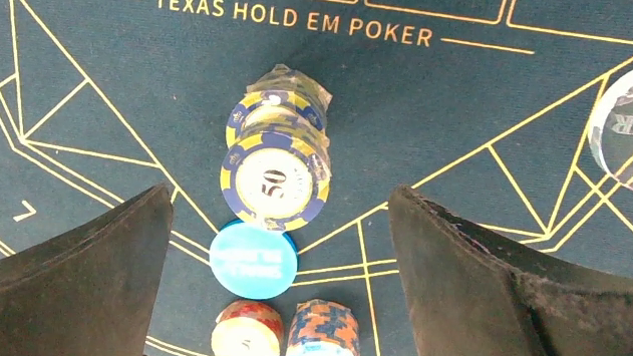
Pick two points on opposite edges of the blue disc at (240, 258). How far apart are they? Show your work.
Actual span ≈ 4.9 cm
Endpoints: (210, 250), (295, 274)
Span in pixels = √((295 − 210)² + (274 − 250)²) = 88 px
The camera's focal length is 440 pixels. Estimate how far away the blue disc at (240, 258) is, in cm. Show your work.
Depth = focal length × actual span ÷ span in pixels = 440 × 4.9 ÷ 88 = 24.5 cm
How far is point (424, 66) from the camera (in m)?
0.20
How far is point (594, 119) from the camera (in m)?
0.20
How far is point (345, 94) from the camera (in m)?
0.21
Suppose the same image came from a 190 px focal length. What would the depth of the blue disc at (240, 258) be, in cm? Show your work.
Depth = focal length × actual span ÷ span in pixels = 190 × 4.9 ÷ 88 = 10.6 cm
